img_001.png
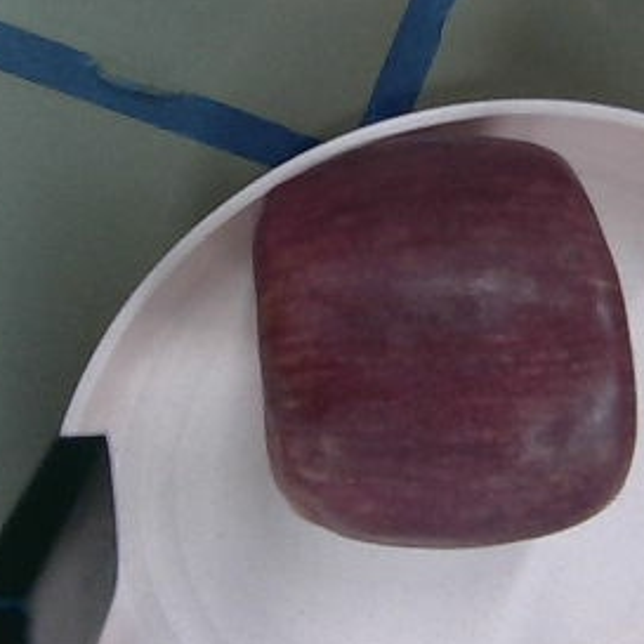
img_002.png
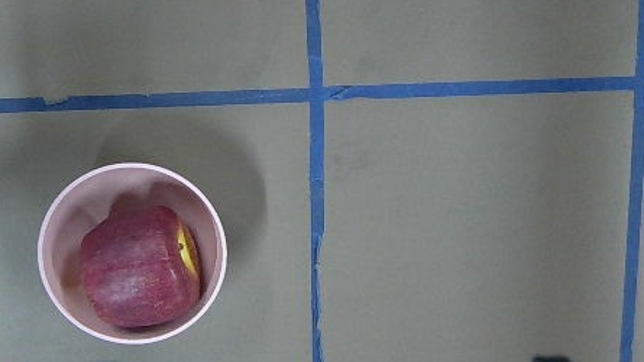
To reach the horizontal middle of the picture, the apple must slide right.
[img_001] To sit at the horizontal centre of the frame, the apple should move left.
